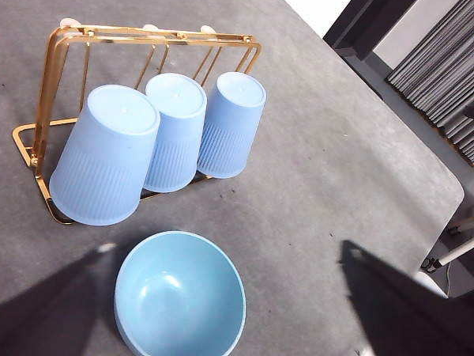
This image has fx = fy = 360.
The in-plane displacement between the gripper axis and the bowl at (179,300) amounts to 1.9 inches to the left and 7.0 inches down.
The distance from the fingertips to the blue ribbed cup at (97,178) is 7.8 inches.
Along the tool axis, the bowl at (179,300) sits beyond the tool tip by 7.2 inches.
